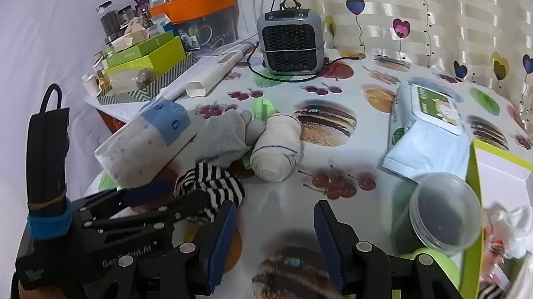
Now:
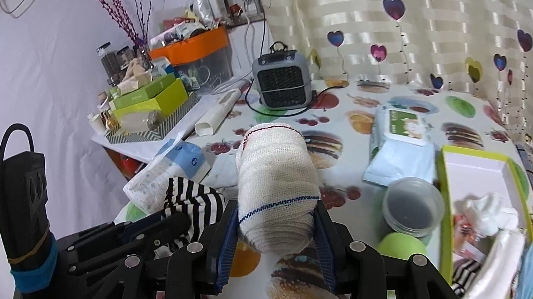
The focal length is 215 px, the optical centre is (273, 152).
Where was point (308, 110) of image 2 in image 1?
[317, 78]
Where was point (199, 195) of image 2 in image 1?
moved
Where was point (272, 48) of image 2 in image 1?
[282, 5]
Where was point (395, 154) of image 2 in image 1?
[426, 139]
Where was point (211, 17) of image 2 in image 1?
out of view
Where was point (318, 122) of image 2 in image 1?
[329, 91]
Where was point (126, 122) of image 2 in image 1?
[115, 80]
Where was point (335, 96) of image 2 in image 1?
[349, 67]
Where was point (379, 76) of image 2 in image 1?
[399, 54]
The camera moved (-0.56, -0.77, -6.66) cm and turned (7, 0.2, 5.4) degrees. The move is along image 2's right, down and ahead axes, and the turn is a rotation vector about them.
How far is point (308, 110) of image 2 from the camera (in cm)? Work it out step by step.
In image 1: (317, 78)
Lens distortion: small
Corrected for the turn = (317, 78) rotated by (-7, -0.2, -5.4) degrees = (309, 103)
Shift in y = 103 - 110 = -7 px, too small to triangulate
Estimated depth ≈ 47.4 cm
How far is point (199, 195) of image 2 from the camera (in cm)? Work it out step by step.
In image 1: it moved, so can't triangulate
Estimated depth ≈ 17.5 cm
